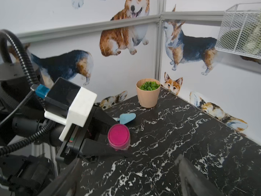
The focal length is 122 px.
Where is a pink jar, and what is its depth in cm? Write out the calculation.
Position in the image: (118, 136)
Opposite edges: (107, 136), (130, 136)
Apparent span = 130 - 107 = 23 px
Actual span: about 3.2 cm
Depth = focal length * actual span / apparent span = 122 * 3.2 / 23 = 17.0 cm
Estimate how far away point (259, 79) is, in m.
0.473
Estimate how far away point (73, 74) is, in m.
0.593
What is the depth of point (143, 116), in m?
0.655
